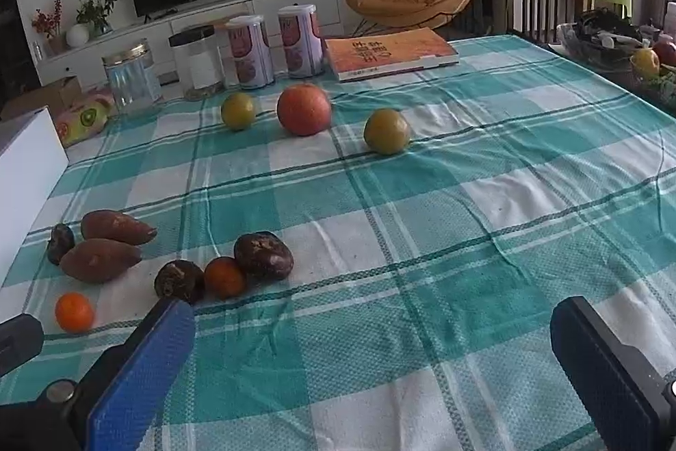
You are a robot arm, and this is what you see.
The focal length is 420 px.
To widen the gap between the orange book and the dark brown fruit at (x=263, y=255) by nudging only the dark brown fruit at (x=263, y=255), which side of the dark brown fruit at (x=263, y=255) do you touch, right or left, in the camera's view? right
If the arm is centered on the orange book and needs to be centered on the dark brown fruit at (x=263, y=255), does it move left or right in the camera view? left
